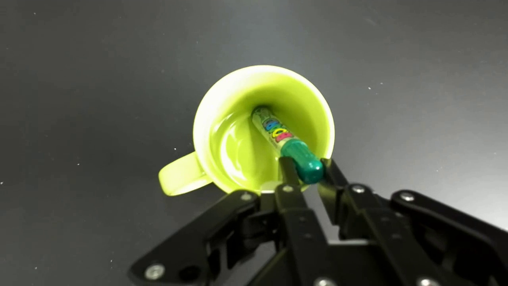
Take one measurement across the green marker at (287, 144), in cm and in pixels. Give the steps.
True size ≈ 1.5 cm
Edge pixels: (279, 152), (296, 136)
Size in the image = sqrt((296 - 279)^2 + (152 - 136)^2) = 23 px
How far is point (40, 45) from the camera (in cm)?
28.6
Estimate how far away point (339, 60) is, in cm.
28.7
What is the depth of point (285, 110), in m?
0.235
